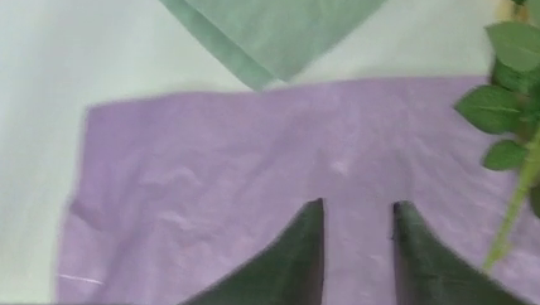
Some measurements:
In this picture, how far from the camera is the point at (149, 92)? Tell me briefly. Depth: 45.4 cm.
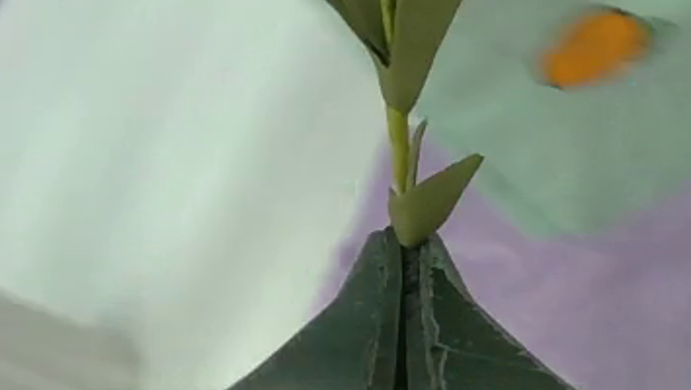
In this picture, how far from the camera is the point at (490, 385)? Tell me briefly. Depth: 8.0 cm.
